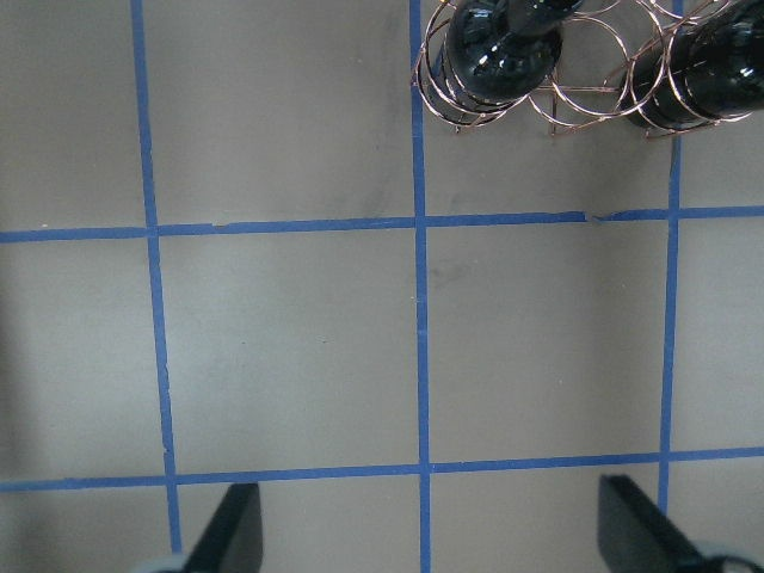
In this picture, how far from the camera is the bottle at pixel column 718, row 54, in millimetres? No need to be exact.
about 355 millimeters

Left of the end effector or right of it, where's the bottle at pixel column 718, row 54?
right

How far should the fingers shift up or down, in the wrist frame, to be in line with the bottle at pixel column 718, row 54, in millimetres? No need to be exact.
up by 190 millimeters

